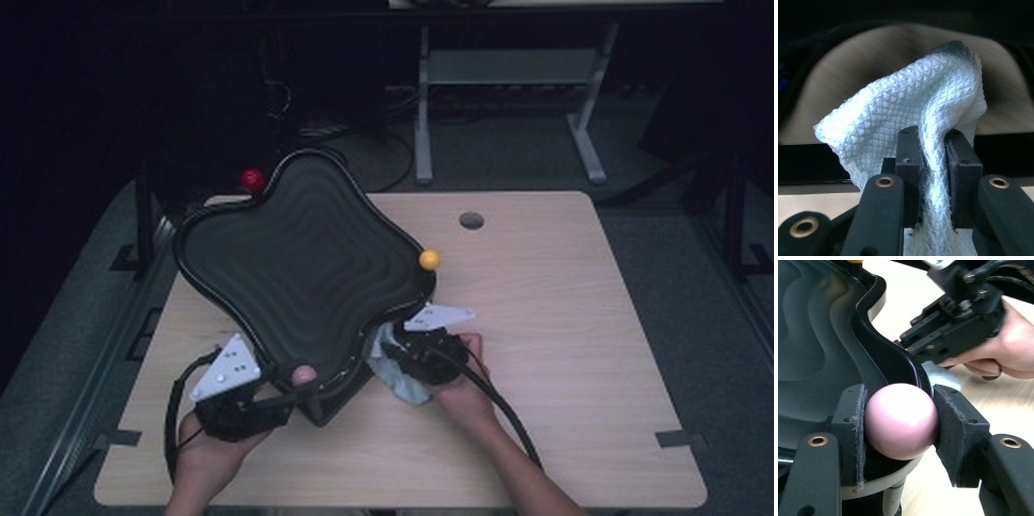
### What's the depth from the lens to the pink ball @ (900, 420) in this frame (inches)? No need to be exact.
3 inches

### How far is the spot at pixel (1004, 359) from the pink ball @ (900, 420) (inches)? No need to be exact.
8 inches

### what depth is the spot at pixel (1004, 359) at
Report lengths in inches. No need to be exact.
10 inches

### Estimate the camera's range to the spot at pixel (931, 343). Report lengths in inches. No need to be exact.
9 inches

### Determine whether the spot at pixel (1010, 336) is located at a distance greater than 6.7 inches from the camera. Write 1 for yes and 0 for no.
1

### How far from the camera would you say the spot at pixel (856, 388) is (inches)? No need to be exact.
4 inches

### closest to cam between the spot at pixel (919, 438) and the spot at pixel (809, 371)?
The spot at pixel (919, 438)

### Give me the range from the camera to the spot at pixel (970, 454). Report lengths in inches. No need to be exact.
3 inches

